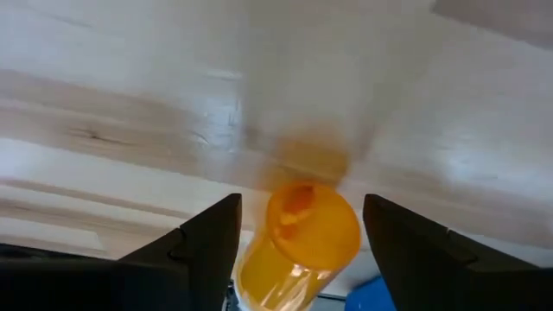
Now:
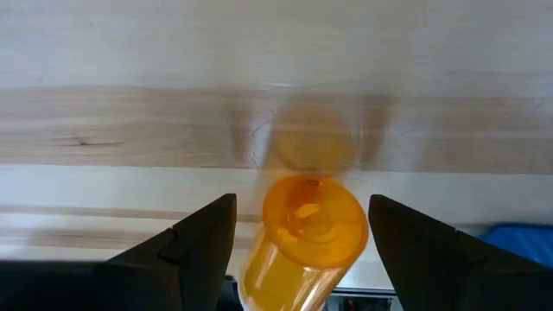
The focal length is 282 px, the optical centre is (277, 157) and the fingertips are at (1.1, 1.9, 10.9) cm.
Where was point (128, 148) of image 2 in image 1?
[136, 149]
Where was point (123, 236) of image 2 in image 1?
[108, 221]
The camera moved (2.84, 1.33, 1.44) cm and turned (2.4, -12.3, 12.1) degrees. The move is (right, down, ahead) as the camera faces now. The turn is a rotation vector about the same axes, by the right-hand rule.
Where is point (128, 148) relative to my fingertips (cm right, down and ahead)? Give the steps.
Match in image 1: (136, 149)
Lens distortion: small
With the camera's turn undone = (136, 149) rotated by (-2.4, 12.3, -12.1) degrees = (207, 182)
Parallax in x = 207 - 128 = 79 px
Pixels from centre = 207 - 277 = -70 px
Depth = (focal length * move right - pixels from centre * move ahead) / parallax = (282 * 2.84 - (-70) * 1.44) / 79 = (800.88 - (-100.8)) / 79 = 901.68 / 79 = 11.4 cm
Right of the camera = (x - centre x) * depth / focal length = (128 - 277) * 11.4 / 282 = -6.0 cm
Down from the camera = (y - centre y) * depth / focal length = (148 - 157) * 11.4 / 282 = -0.4 cm
From the fingertips = (right, down, depth) - fingertips = (-6.0, -0.4, 11.4) - (1.1, 1.9, 10.9) = (-7.1, -2.3, 0.5) cm
Between the fingers? no
